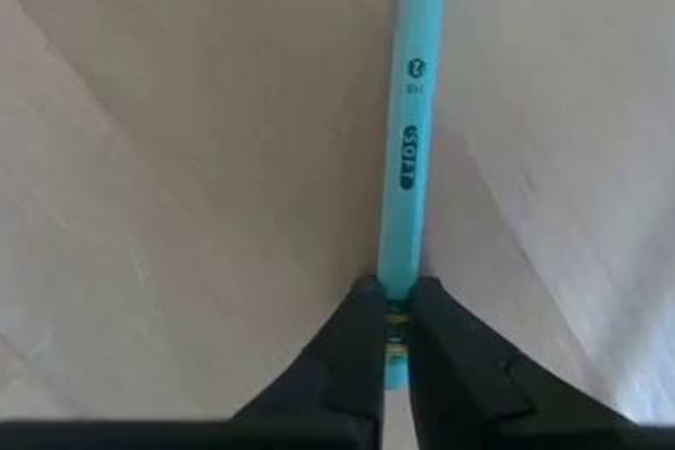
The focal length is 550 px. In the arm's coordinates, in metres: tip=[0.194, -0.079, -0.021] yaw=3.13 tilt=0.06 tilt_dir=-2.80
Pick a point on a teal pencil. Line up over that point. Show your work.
Teal pencil: pixel (400, 255)
Where the gripper would land: (394, 308)
Gap right in the picture ~ -0.001 m
Gap up in the picture ~ 0.016 m
Picture right, in the arm's axes = (cos(yaw), sin(yaw)) = (cos(3.13), sin(3.13)) = (-1.000, 0.012)
Picture up, in the arm's axes = (-sin(yaw), cos(yaw)) = (-0.012, -1.000)
Move = gap right * picture right + gap up * picture up = -0.001 * (-1.000, 0.012) + 0.016 * (-0.012, -1.000) = (0.001, -0.016) m
Target = tip + move = (0.194, -0.079) + (0.001, -0.016) = (0.195, -0.095) m
Distance to move = sqrt(0.001**2 + (-0.016)**2) = 0.016 m
Already lined up (within 0.02 m)? 0.016 < 0.02, so yes
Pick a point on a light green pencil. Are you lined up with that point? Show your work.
Light green pencil: pixel (412, 95)
Where the gripper would land: (394, 308)
Gap right in the picture ~ 0.001 m
Gap up in the picture ~ 0.043 m
Picture right, in the arm's axes = (cos(yaw), sin(yaw)) = (cos(3.13), sin(3.13)) = (-1.000, 0.012)
Picture up, in the arm's axes = (-sin(yaw), cos(yaw)) = (-0.012, -1.000)
Move = gap right * picture right + gap up * picture up = 0.001 * (-1.000, 0.012) + 0.043 * (-0.012, -1.000) = (-0.002, -0.043) m
Target = tip + move = (0.194, -0.079) + (-0.002, -0.043) = (0.192, -0.122) m
Distance to move = sqrt((-0.002)**2 + (-0.043)**2) = 0.043 m
Lined up (within 0.02 m)? 0.043 >= 0.02, so no
